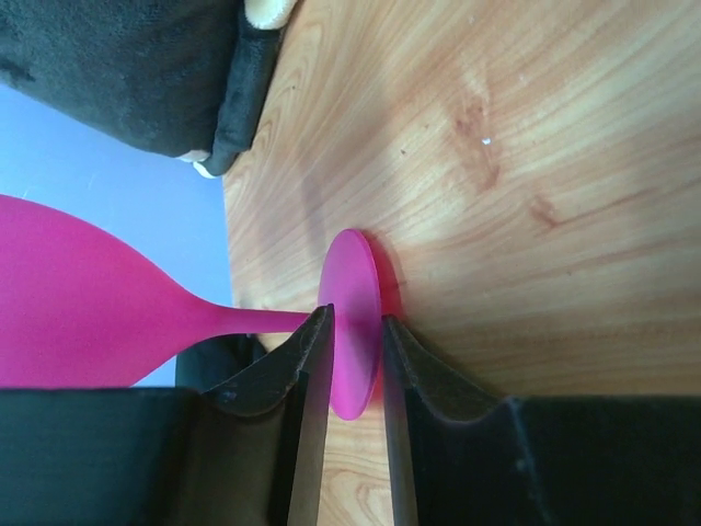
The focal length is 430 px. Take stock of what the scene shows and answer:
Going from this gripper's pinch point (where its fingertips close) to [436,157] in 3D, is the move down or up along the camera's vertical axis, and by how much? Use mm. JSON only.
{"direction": "up", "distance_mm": 51}

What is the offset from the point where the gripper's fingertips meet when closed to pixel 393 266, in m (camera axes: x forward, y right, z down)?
(0.002, 0.014, -0.018)

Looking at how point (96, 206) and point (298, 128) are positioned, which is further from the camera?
point (96, 206)

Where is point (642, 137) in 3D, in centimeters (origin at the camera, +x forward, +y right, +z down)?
(7.6, 5.2, -2.3)

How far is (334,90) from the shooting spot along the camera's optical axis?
188 mm

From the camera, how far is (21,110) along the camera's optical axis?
39.2 centimetres

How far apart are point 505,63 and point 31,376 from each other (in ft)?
0.452

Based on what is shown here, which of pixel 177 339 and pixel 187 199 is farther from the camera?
pixel 187 199

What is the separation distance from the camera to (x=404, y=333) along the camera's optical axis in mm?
120

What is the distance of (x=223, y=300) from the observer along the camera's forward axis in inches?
17.25

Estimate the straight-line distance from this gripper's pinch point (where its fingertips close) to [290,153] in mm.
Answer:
128

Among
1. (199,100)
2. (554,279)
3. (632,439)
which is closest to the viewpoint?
(632,439)

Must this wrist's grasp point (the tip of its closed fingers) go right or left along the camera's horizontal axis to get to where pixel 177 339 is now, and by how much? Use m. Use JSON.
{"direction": "left", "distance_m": 0.053}

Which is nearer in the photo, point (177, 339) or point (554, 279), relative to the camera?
point (554, 279)

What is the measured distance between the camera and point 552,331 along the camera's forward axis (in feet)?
0.311

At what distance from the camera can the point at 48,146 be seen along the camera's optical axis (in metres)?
0.397

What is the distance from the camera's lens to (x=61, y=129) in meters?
0.404

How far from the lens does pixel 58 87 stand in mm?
235

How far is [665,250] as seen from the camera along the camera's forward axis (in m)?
0.074

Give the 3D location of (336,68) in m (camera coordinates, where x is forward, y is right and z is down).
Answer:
(0.185, -0.009, -0.086)

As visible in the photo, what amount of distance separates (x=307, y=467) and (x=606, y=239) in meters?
0.083

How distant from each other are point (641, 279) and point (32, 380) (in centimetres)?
13.5

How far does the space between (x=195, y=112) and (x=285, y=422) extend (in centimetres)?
27.2

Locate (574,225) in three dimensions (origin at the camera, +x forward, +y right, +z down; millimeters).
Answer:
(89, 46, -9)

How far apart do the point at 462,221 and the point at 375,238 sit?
4.9 centimetres

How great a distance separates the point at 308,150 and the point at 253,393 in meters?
0.163

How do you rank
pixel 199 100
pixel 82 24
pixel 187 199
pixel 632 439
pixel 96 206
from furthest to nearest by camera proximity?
1. pixel 187 199
2. pixel 96 206
3. pixel 199 100
4. pixel 82 24
5. pixel 632 439
